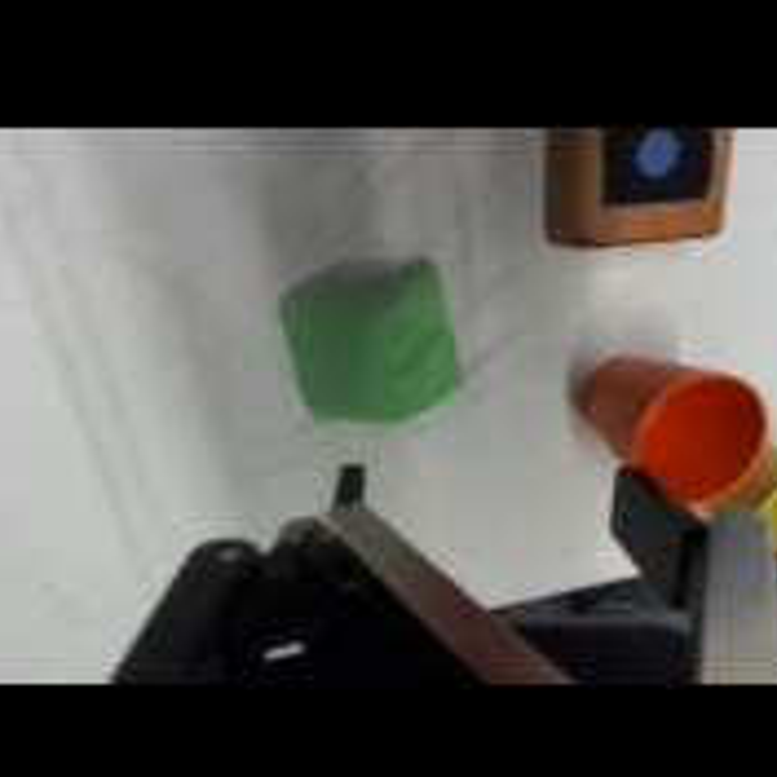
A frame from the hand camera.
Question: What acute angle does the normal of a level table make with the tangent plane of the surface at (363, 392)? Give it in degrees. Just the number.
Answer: 62

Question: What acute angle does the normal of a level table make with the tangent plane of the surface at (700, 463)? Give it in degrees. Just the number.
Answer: 17

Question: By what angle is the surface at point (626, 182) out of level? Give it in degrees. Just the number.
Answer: 1

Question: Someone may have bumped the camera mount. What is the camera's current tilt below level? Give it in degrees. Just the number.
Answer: 72

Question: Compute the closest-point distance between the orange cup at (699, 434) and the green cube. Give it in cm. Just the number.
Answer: 8.8

